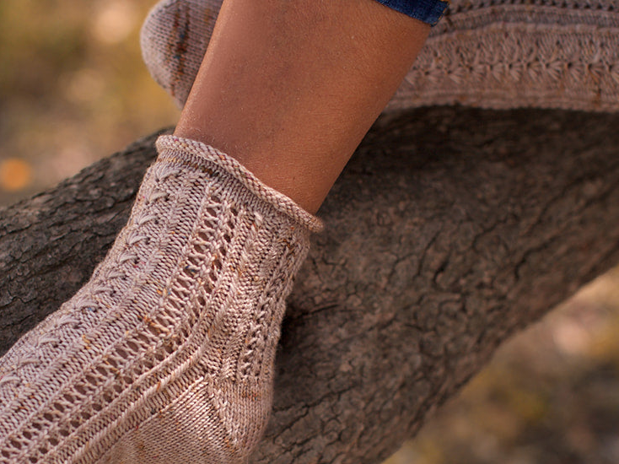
**Estimate, in the real 3D scene, the distance from the beige knitted sock at 78,395 to the sock cuff at 236,175.**
My estimate is 0.123 m.

**From the image, estimate how long the sock cuff at 236,175 really is.**
around 0.086 m

**Need depth of the beige knitted sock at 78,395 from the camera.**
0.535 m, roughly.

**How far off is the sock cuff at 236,175 from whoever took this picture?**
Roughly 0.540 m.

